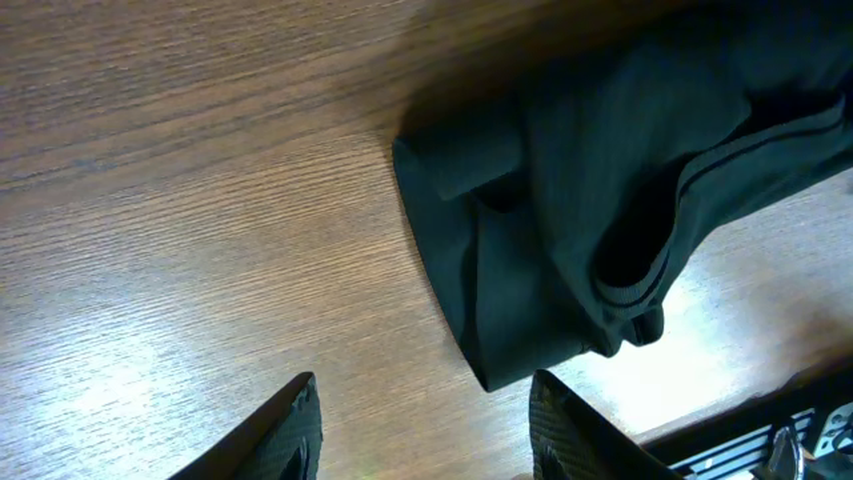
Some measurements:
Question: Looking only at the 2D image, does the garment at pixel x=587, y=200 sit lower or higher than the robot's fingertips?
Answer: higher

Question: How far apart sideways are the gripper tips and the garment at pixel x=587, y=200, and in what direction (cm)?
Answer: right by 7.6 centimetres

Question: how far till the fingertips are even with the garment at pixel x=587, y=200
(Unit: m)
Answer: 0.122 metres

